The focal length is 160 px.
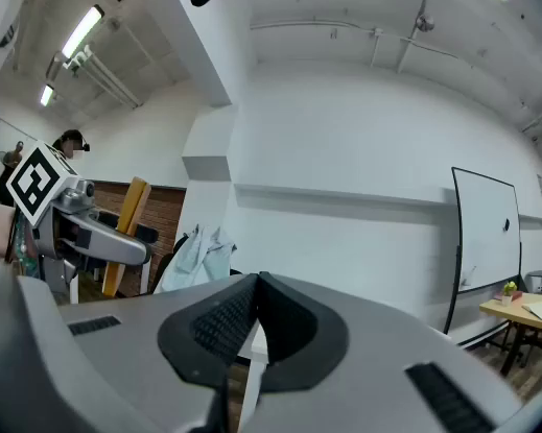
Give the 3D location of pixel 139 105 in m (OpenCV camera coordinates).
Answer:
(-2.157, -1.748, 1.704)

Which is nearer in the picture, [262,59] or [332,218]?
[332,218]

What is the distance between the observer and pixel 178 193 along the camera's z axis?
1409 millimetres

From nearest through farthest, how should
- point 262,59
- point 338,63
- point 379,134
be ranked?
point 379,134
point 338,63
point 262,59

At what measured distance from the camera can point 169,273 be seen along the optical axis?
0.673 m

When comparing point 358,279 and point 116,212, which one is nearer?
point 358,279

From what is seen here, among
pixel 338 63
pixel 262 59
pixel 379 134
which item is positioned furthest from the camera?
pixel 262 59

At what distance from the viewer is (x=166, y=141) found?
1413 mm

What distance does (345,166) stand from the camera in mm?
1043

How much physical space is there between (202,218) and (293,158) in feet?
2.688

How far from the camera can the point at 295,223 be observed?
1198mm

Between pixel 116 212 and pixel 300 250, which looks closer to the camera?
pixel 300 250

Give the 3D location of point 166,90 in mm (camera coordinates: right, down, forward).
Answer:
(-1587, -1877, 1646)

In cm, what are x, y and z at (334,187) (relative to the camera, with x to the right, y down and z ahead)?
(43.9, -19.4, 103.2)

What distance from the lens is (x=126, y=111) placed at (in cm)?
175.8

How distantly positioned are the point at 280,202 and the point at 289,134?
0.561m

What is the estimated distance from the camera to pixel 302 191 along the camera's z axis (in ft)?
3.748

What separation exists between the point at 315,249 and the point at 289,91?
57.10 inches

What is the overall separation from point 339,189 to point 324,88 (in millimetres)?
1050

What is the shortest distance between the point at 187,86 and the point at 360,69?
2232mm

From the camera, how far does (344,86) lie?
1.162 metres

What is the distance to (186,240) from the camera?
2.611 feet

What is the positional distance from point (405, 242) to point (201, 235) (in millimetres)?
1443
